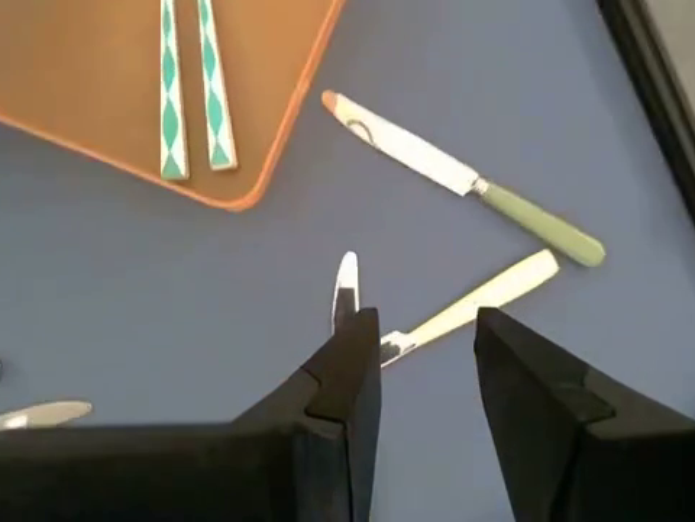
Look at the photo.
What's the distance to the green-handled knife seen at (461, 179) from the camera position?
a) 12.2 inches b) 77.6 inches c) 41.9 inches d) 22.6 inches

a

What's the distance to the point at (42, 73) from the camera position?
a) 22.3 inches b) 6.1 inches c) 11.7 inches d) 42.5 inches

c

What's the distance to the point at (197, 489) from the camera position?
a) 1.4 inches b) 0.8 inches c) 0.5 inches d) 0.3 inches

a

